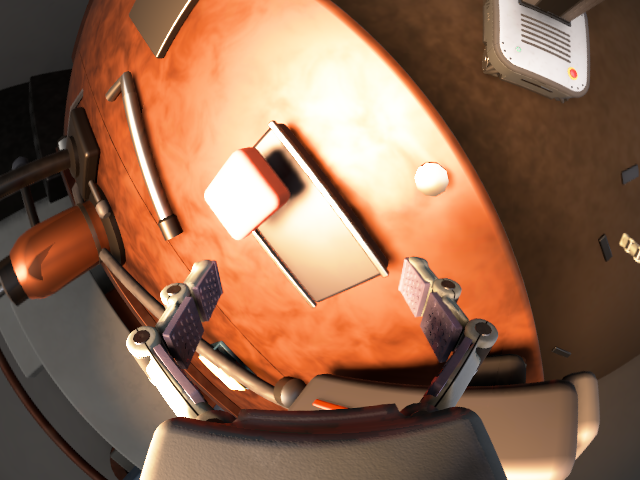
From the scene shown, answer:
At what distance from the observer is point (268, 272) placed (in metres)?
0.328

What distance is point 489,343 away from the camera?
0.072m

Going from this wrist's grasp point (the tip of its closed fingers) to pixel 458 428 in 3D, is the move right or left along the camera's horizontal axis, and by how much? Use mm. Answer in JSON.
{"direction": "right", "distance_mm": 34}

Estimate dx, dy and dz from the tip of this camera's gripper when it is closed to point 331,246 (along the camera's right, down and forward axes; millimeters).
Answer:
(16, -14, 103)

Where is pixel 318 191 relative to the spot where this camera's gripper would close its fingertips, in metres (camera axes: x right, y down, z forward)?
(0.004, -0.064, 0.083)

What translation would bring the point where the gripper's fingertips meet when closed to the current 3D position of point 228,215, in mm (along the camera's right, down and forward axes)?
(-76, -42, 70)

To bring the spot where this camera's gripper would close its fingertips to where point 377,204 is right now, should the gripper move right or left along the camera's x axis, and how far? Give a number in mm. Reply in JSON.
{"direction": "right", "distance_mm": 60}

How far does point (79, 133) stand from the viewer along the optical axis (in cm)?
36.1

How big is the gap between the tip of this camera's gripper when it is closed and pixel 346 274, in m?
0.116

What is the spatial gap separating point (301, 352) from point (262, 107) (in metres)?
0.364

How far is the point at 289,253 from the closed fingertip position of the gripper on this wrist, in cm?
13.1

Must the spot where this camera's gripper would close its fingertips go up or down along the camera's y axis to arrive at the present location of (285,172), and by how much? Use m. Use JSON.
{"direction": "up", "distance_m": 0.084}

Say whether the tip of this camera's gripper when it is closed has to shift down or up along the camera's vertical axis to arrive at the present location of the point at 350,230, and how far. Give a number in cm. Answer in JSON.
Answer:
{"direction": "up", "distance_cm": 2.9}

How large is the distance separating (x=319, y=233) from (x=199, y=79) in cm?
24.7

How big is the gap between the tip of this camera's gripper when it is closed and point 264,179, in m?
0.090

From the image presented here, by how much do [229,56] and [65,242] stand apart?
1.982 ft

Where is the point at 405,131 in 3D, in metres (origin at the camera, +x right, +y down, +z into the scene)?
(0.074, -0.094, 0.190)

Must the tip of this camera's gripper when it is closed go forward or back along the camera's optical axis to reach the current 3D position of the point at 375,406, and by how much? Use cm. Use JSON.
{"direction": "back", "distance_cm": 9.0}

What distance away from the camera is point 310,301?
10.92 inches

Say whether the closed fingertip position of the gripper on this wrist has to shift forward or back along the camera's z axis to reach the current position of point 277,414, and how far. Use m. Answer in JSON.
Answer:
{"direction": "back", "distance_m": 0.092}
